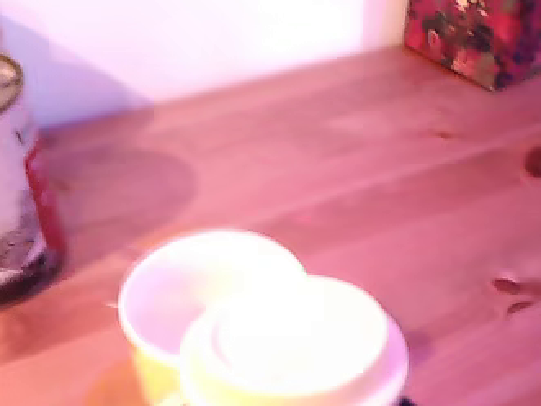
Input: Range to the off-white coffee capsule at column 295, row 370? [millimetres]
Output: 103 mm
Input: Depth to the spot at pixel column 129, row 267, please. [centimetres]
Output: 45.1 cm
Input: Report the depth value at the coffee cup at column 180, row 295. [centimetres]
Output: 33.2 cm
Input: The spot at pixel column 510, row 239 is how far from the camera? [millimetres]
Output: 466 mm
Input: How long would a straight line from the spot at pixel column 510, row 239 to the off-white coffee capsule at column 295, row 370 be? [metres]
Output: 0.392 m
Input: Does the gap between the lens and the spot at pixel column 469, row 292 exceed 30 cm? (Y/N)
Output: Y
